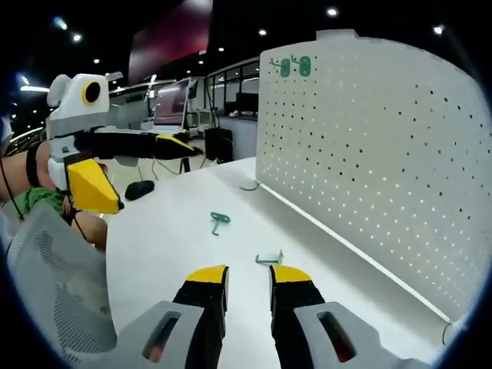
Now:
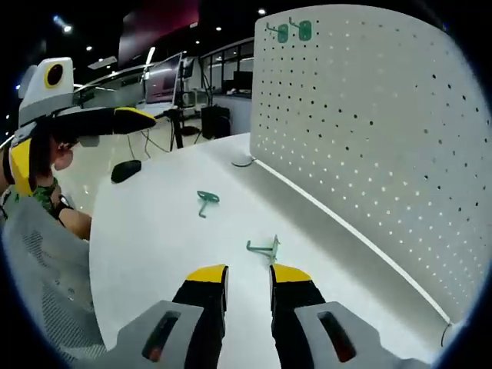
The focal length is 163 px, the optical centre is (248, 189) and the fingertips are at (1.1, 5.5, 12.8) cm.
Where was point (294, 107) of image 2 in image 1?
[295, 137]
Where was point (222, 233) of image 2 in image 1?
[233, 249]
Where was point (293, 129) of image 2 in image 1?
[294, 157]
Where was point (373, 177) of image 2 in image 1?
[364, 197]
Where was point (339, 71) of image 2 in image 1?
[334, 104]
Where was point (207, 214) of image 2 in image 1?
[219, 232]
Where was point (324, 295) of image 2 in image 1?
[324, 296]
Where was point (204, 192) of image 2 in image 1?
[216, 213]
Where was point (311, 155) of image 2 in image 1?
[310, 180]
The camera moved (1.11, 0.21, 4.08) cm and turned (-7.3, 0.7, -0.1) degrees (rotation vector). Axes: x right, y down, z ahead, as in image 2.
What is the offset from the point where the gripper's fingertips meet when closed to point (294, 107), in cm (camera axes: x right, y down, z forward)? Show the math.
Match in image 1: (295, 137)
Lens distortion: too large to triangulate
Depth ≈ 25.4 cm
Right of the camera ≈ 8.3 cm
Down from the camera ≈ -14.7 cm
Offset = (right, down, depth) - fingertips = (8.3, -14.7, 25.4) - (1.1, 5.5, 12.8) = (7.2, -20.2, 12.6) cm
If I closed now, would that point be between the fingertips? no
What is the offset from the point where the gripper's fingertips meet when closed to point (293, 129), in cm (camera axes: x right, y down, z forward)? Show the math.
Match in image 1: (294, 157)
Lens distortion: small
Without the rotation = (294, 157) rotated by (7.3, -0.7, 0.1) degrees = (293, 135)
Disparity in y = 135 - 129 = 6 px, too small to triangulate
Depth ≈ 27.8 cm
Right of the camera ≈ 8.3 cm
Down from the camera ≈ -11.2 cm
Offset = (right, down, depth) - fingertips = (8.3, -11.2, 27.8) - (1.1, 5.5, 12.8) = (7.2, -16.7, 15.0) cm
If I closed now, would that point be between the fingertips? no
